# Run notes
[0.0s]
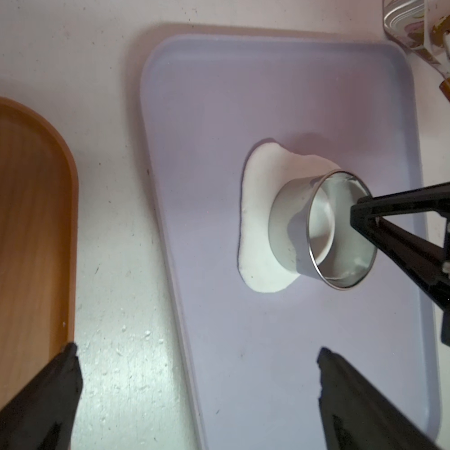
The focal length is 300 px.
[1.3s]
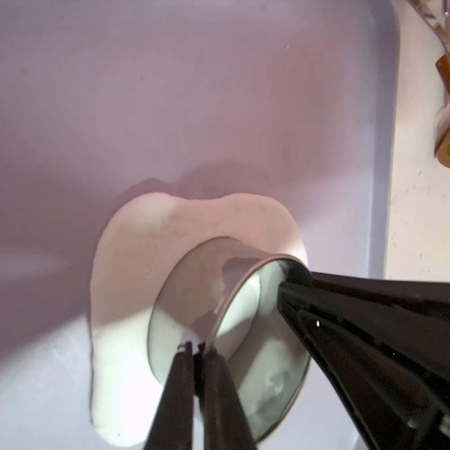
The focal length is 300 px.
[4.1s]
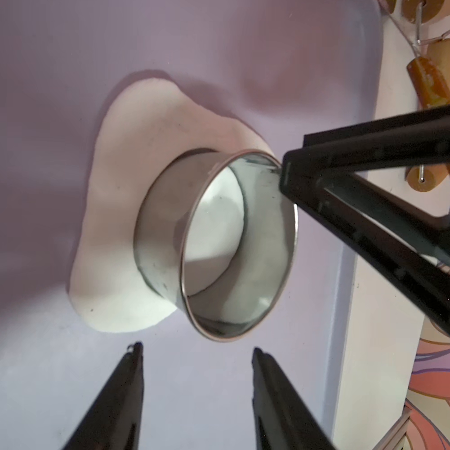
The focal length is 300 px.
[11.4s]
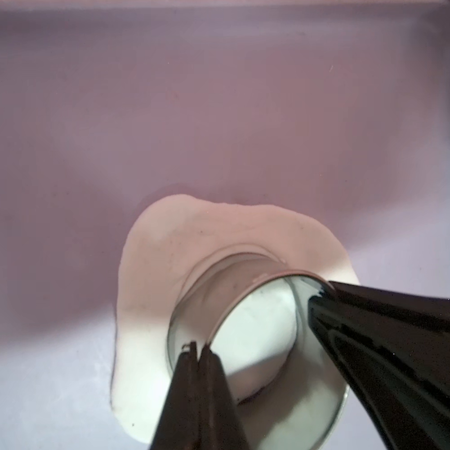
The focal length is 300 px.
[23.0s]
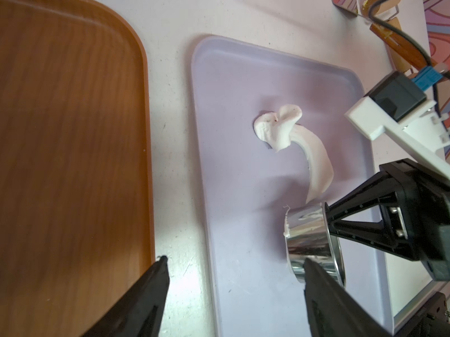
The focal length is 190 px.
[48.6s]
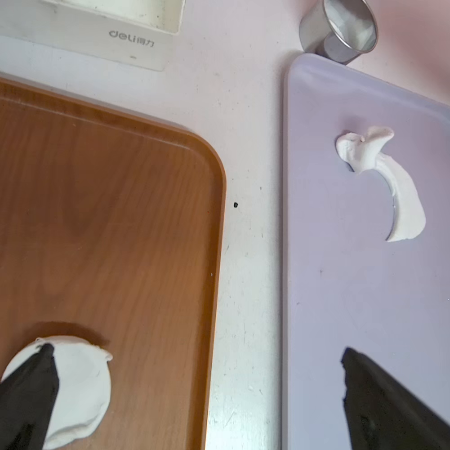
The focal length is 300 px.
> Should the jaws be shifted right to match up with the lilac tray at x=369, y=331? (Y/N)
Y
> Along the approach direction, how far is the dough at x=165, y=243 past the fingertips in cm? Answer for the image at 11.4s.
3.9 centimetres
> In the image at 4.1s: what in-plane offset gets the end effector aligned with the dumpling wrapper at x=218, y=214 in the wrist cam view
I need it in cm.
1.2 centimetres to the right, then 1.3 centimetres up
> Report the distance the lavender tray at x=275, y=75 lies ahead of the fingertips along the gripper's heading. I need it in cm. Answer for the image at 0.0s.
17.0 centimetres
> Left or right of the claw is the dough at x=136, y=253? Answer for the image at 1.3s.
Left
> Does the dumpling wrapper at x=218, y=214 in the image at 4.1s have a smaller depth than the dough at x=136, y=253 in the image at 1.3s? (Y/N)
N
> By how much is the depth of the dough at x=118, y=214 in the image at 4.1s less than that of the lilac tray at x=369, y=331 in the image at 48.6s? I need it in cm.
15.1 centimetres
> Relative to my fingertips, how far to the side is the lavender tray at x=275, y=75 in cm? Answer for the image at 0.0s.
5.9 centimetres to the right
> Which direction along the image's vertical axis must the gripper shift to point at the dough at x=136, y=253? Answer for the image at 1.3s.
Up
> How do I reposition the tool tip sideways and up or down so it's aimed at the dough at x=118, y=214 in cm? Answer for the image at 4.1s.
3.1 centimetres to the left, then 2.8 centimetres up
